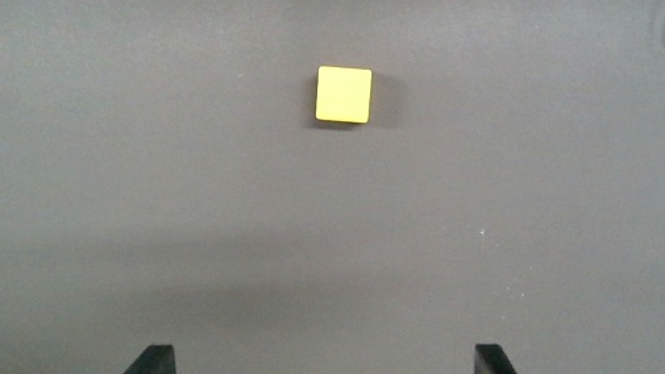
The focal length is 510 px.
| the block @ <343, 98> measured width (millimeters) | 49 |
